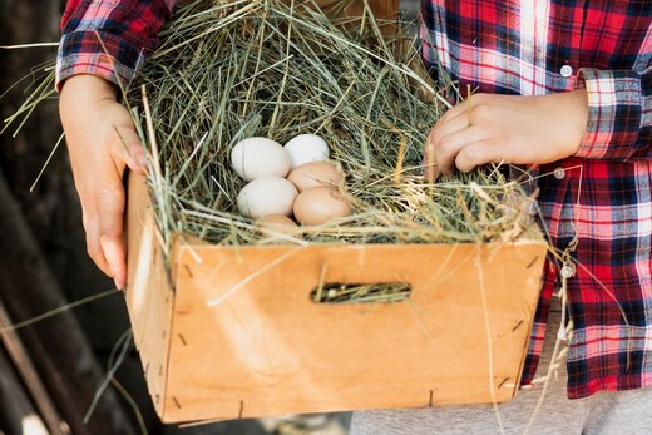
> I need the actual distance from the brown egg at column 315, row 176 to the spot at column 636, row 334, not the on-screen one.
around 0.36 m
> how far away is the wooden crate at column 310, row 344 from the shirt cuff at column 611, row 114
around 0.36 m
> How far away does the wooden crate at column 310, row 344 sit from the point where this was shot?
around 1.49 m
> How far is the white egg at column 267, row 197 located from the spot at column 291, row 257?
around 0.24 m
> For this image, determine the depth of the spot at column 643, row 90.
around 1.62 m
